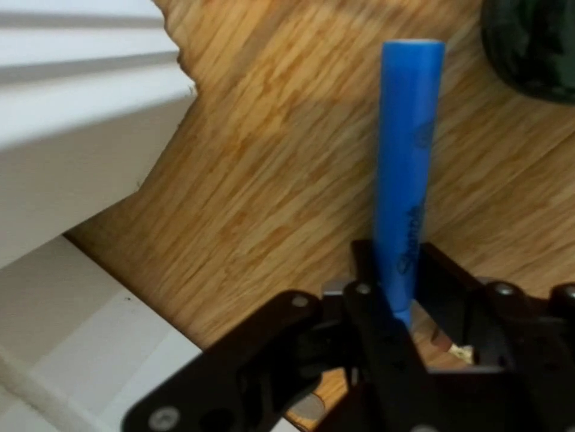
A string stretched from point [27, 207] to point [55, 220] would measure 2.3 cm.
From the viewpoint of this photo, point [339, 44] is 14.3 cm away.
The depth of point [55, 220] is 13.9 cm.
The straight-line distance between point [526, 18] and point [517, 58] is 1.0 cm.
